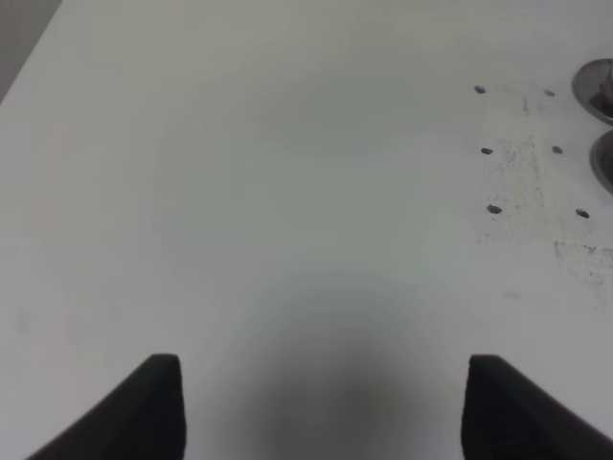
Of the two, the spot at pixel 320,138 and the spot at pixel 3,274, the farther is the spot at pixel 320,138.
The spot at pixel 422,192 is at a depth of 18.2 in.
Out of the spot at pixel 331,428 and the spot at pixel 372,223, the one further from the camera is the spot at pixel 372,223.
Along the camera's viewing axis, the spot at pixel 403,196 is 18.0 in out.
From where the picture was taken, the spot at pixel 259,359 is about 14.6 in away.
